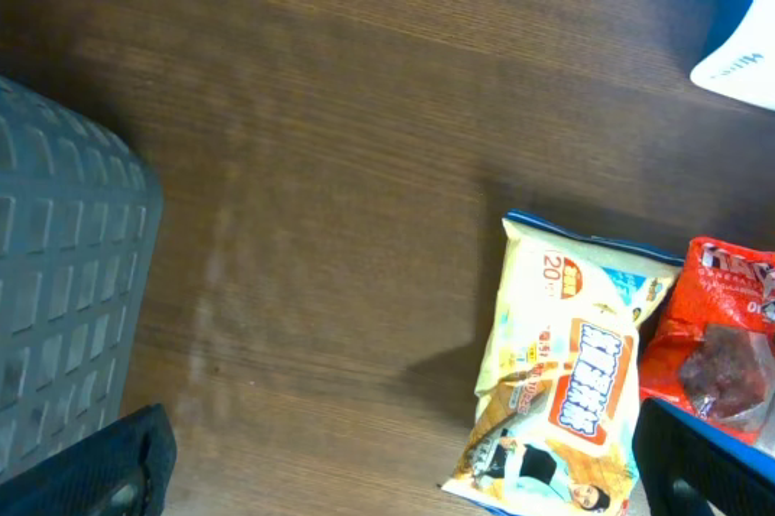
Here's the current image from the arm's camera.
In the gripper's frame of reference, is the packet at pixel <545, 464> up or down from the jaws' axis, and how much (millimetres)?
down by 188 millimeters

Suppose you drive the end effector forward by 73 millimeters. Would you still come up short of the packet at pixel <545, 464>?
yes

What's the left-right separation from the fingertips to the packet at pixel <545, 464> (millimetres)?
right by 93 millimeters

